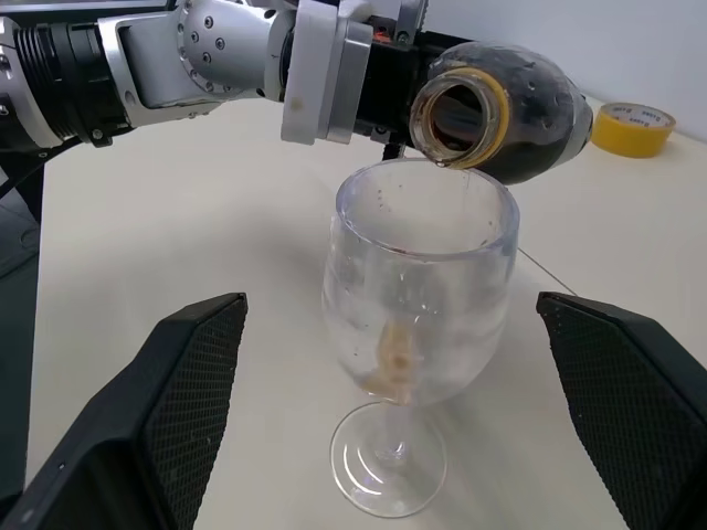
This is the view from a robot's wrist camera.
<question>Estimate how far from the lens the spot at pixel (626,478) is.</question>
<answer>7.2 cm</answer>
<question>The spot at pixel (639,158) — depth?</question>
<answer>52.9 cm</answer>
<question>What's the depth to the spot at pixel (338,441)?</question>
<answer>25.7 cm</answer>
<question>Estimate the true distance between the spot at pixel (338,441) and the spot at pixel (71,38).</question>
<answer>26.0 cm</answer>
